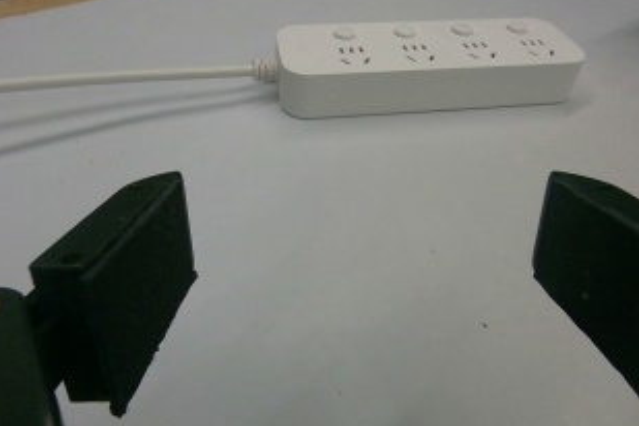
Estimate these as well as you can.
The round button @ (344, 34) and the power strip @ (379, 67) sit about 0.046 metres from each other.
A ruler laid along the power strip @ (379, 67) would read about 0.196 metres.
